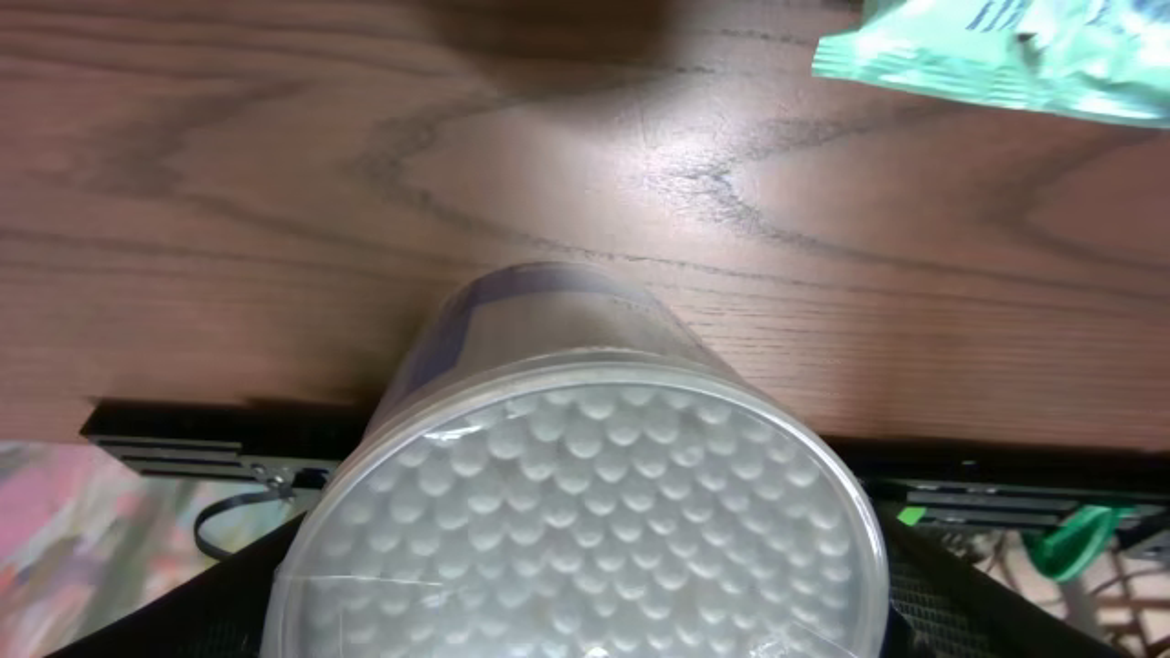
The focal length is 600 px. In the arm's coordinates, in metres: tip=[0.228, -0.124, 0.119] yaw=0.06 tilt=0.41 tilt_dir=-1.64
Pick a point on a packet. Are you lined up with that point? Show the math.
Packet: at (1046, 55)
Spot straight below the gripper: (613, 116)
Offset right in the picture ~ 0.098 m
Offset up in the picture ~ 0.033 m
Picture right, in the arm's axes = (cos(yaw), sin(yaw)) = (cos(0.06), sin(0.06)) = (0.998, 0.060)
Picture up, in the arm's axes = (-sin(yaw), cos(yaw)) = (-0.060, 0.998)
Move = offset right * picture right + offset up * picture up = 0.098 * (0.998, 0.060) + 0.033 * (-0.060, 0.998) = (0.096, 0.039) m
Target = tip + move = (0.228, -0.124) + (0.096, 0.039) = (0.324, -0.085) m
Length of the move = sqrt(0.096**2 + 0.039**2) = 0.104 m
Lined up (within 0.02 m)? 0.104 >= 0.02, so no
